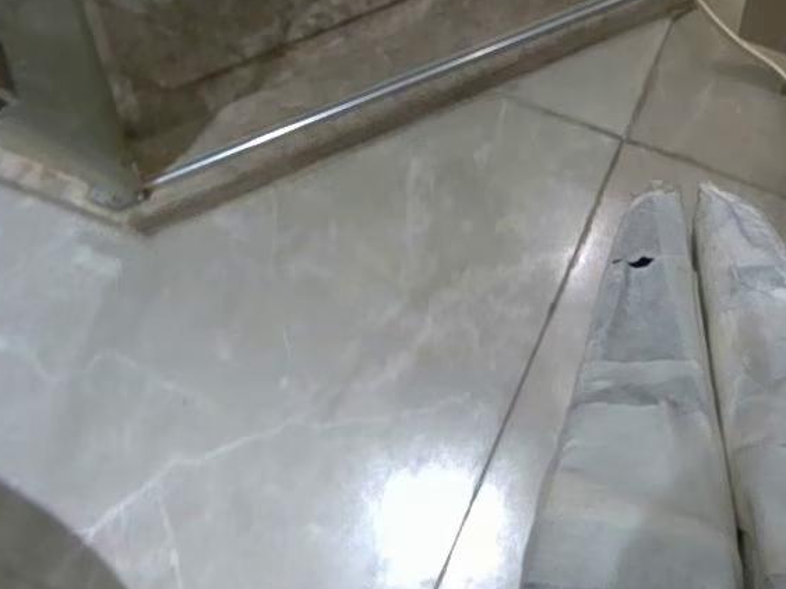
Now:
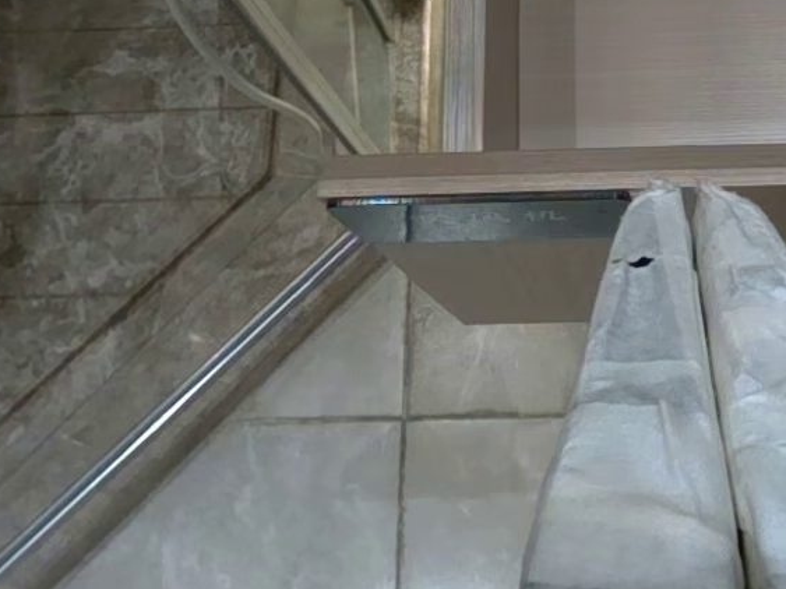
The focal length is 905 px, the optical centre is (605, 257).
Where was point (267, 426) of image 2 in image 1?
[519, 105]
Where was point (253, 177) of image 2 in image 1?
out of view
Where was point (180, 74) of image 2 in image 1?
out of view
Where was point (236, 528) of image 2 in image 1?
[472, 168]
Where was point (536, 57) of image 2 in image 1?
out of view
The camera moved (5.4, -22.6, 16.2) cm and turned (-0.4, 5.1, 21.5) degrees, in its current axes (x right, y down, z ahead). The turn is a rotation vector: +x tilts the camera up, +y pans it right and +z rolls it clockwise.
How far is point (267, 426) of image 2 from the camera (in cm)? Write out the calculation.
In image 1: (519, 105)
Lens distortion: small
Without the rotation = (519, 105) rotated by (0.4, -5.1, -21.5) degrees = (386, 154)
Parallax in y = 154 − 426 = -272 px
Pixels from centre = 154 − 257 = -103 px
Depth = (focal length × move down − pixels from centre × move ahead) ÷ parallax = (905 × (-22.6) − (-103) × 16.2) ÷ (-272) = (-20453 − (-1668.6)) ÷ (-272) = -18784.4 ÷ (-272) = 69.1 cm
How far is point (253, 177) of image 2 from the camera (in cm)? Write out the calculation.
In image 1: out of view, so can't triangulate
Depth ≈ 72.5 cm
